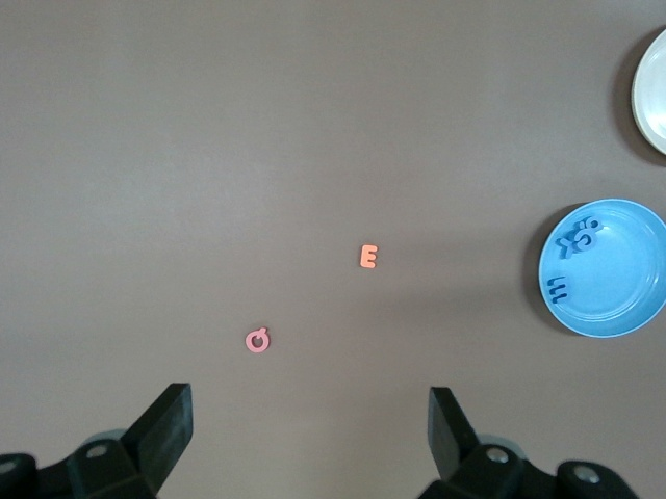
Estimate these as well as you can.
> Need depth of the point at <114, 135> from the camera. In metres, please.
0.554
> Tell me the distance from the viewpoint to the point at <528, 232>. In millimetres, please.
580
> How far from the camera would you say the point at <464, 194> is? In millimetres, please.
573
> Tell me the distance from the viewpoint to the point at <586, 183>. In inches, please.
22.6
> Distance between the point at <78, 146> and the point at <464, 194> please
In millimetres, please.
544
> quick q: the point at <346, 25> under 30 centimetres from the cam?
No.
